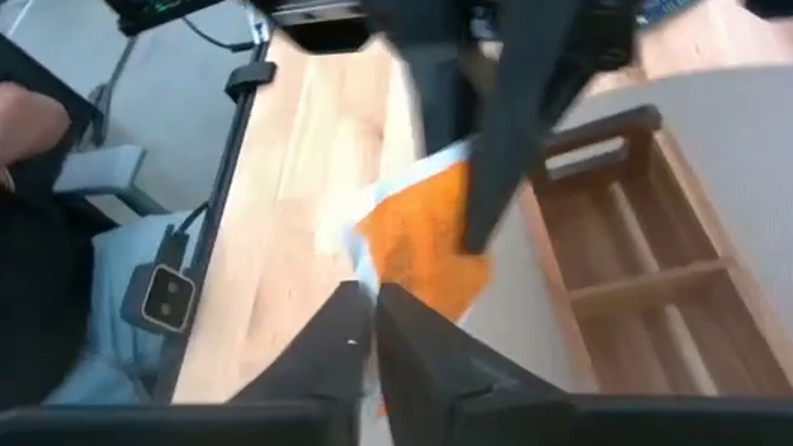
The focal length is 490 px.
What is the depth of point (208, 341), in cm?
38.2
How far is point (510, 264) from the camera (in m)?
0.300
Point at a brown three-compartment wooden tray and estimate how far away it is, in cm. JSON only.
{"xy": [671, 327], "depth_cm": 23.9}
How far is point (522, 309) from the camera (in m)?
0.284
